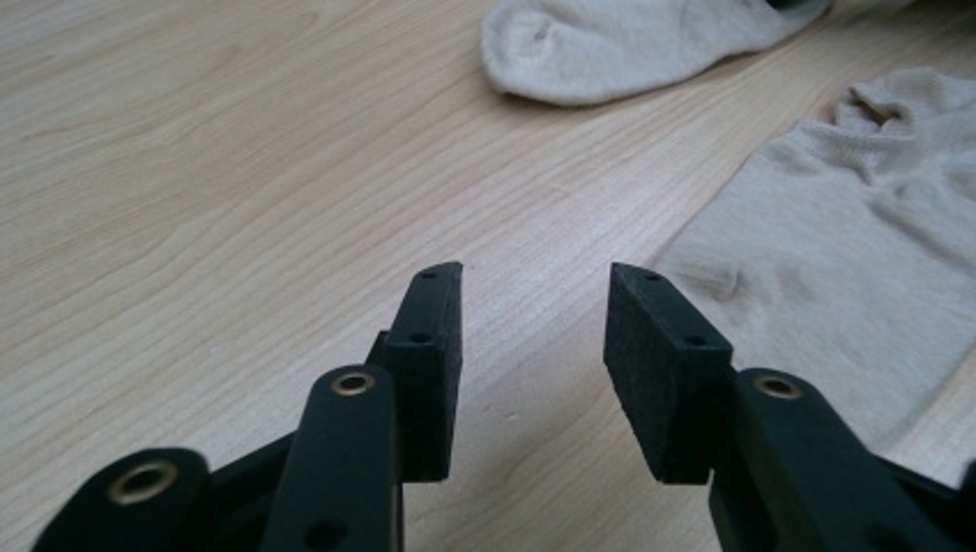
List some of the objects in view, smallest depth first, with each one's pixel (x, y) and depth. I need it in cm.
beige sock: [841, 256], 15.8 cm
beige sock: [555, 51], 22.1 cm

